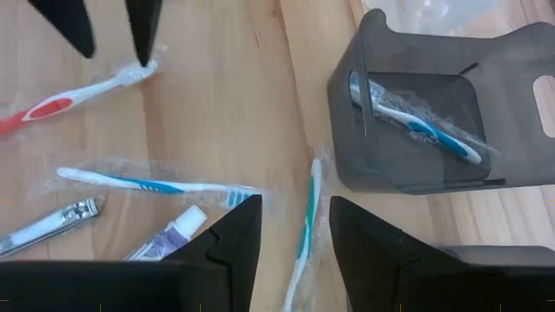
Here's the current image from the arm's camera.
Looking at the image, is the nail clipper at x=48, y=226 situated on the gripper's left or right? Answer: left
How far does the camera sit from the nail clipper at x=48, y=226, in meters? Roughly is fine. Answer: 0.20 metres
